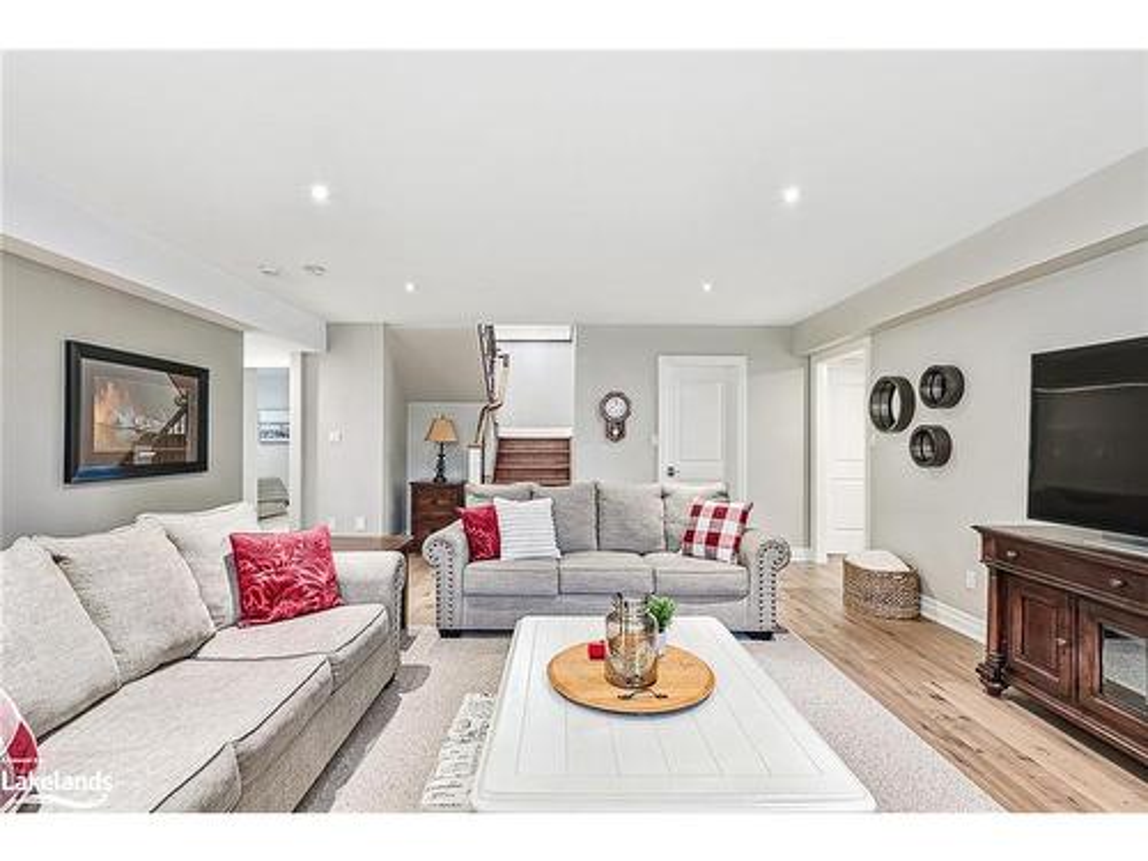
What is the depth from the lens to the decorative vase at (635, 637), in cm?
212.9
